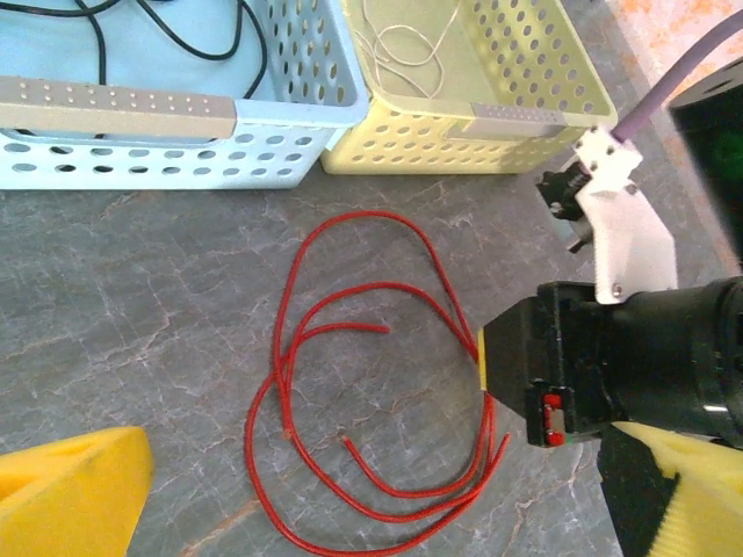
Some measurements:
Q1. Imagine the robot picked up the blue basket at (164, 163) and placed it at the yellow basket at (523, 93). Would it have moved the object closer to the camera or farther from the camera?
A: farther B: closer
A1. A: farther

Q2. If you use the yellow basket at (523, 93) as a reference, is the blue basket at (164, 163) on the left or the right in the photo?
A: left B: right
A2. A: left

